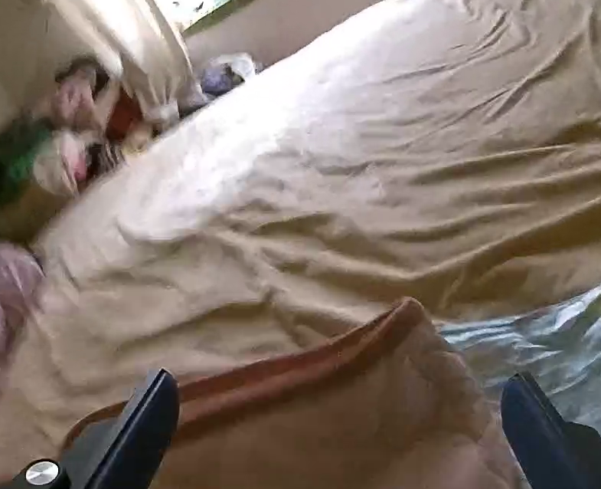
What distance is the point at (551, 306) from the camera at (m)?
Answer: 0.319
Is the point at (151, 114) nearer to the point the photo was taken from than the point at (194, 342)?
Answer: nope
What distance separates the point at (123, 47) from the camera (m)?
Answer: 2.144
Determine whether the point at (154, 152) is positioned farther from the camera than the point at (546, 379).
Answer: yep
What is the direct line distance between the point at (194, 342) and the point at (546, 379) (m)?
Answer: 0.424
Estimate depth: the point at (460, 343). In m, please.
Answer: 0.340
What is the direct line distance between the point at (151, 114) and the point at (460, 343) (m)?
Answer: 2.207
